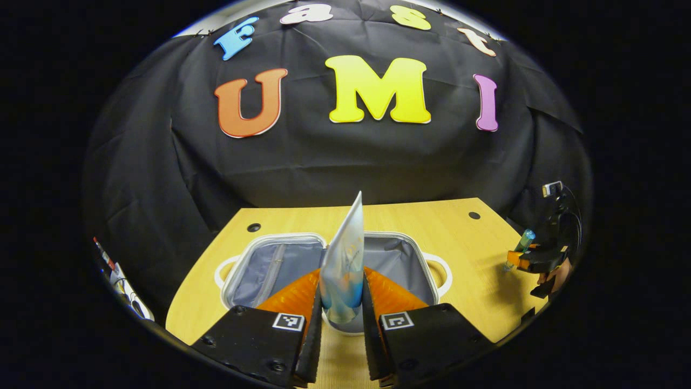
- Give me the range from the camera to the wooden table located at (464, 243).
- Its depth is about 16.0 inches.
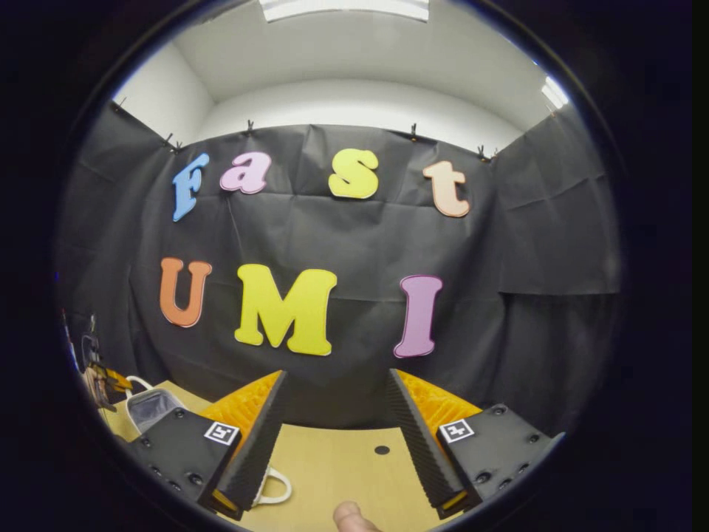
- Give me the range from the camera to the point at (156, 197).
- Its depth is about 35.8 inches.
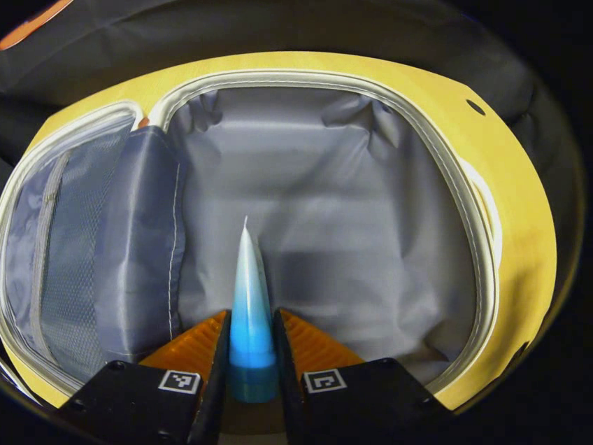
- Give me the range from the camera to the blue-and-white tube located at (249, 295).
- Its depth is about 4.6 inches.
